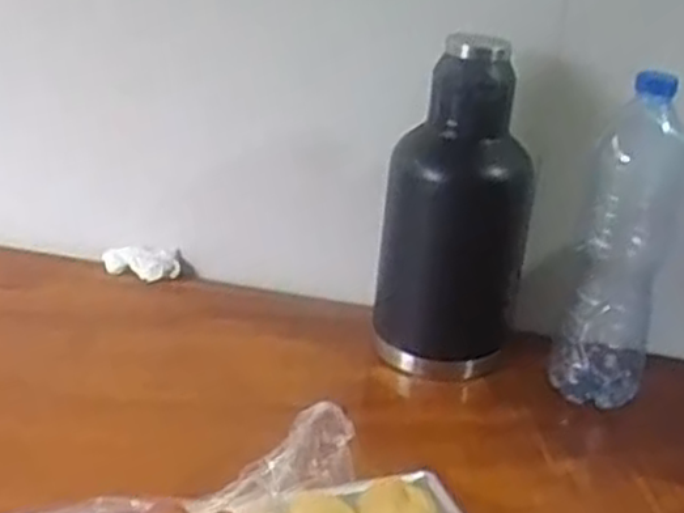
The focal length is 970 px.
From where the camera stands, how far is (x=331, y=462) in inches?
27.88

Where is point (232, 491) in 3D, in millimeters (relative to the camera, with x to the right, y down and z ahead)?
(-65, 140, 581)

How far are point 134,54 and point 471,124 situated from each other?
361 mm

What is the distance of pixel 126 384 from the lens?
0.799 metres

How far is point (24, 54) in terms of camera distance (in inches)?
37.89

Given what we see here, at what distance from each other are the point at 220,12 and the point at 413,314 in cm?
33.4

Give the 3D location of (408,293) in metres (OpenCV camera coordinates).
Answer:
(0.059, 0.033, 0.853)

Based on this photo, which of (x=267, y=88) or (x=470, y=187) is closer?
(x=470, y=187)

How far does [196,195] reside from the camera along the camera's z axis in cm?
97.8

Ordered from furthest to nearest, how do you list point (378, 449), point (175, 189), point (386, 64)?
1. point (175, 189)
2. point (386, 64)
3. point (378, 449)

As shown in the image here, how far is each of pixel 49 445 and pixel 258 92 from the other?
0.382 meters

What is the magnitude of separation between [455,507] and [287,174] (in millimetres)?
397

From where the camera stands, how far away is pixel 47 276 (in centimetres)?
98.1

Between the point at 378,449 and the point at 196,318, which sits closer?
the point at 378,449

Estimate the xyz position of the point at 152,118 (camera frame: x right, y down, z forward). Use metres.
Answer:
(-0.186, -0.135, 0.964)

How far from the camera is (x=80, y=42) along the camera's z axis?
3.113ft

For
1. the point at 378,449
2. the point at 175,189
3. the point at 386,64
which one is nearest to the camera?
the point at 378,449

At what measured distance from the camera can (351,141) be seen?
0.906 meters

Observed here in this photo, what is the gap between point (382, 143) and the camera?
2.921 feet

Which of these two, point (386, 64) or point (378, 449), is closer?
point (378, 449)

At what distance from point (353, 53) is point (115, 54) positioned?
0.773ft

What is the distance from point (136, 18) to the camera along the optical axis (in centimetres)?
93.0

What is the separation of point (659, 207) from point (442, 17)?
0.253 meters
